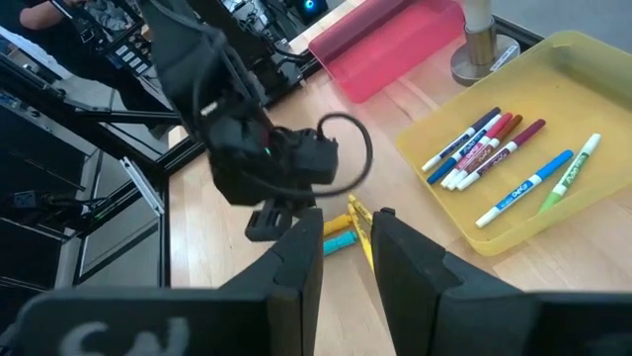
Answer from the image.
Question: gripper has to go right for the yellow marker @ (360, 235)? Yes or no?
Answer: Yes.

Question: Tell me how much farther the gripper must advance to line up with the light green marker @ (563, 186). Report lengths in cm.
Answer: Approximately 22.7 centimetres.

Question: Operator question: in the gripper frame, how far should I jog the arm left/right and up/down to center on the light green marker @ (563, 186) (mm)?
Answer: 266 millimetres to the right; 75 millimetres down.

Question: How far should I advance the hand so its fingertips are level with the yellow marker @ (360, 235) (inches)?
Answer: Approximately 11.3 inches.

